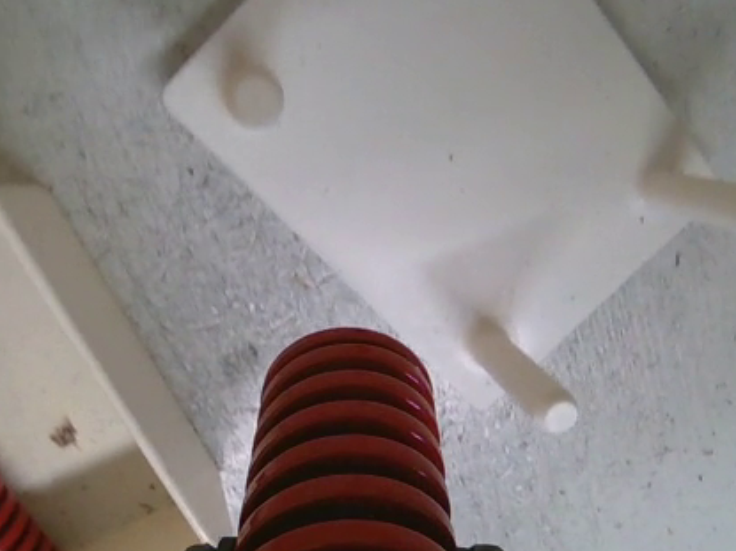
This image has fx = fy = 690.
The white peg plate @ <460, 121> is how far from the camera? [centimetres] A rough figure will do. I'd estimate 23 centimetres.
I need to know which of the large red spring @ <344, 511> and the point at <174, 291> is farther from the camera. I'd go with the point at <174, 291>.
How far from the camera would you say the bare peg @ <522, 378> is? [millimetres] Somewhere near 214 millimetres.
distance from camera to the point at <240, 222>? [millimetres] Roughly 244 millimetres from the viewpoint.
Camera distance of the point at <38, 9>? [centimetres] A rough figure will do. Roughly 22 centimetres from the viewpoint.
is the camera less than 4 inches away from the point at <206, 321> No.
